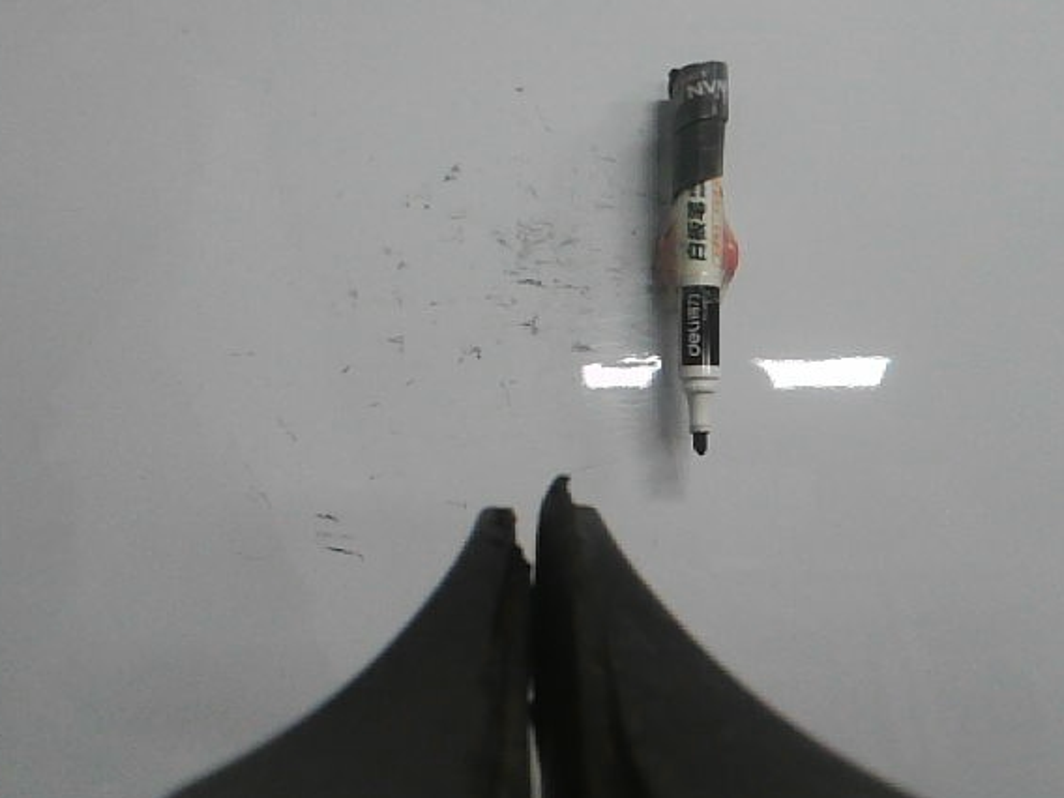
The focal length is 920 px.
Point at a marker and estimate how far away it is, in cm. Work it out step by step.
Position in the image: (701, 236)
Endpoints: (692, 65), (712, 396)
Apparent span = sqrt((712 - 692)^2 + (396 - 65)^2) = 332 px
Actual span ≈ 11.8 cm
Distance from the camera = focal length * actual span / apparent span = 920 * 11.8 / 332 = 32.7 cm
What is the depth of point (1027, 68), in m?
0.356
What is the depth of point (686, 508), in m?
0.340
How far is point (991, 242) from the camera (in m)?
0.351
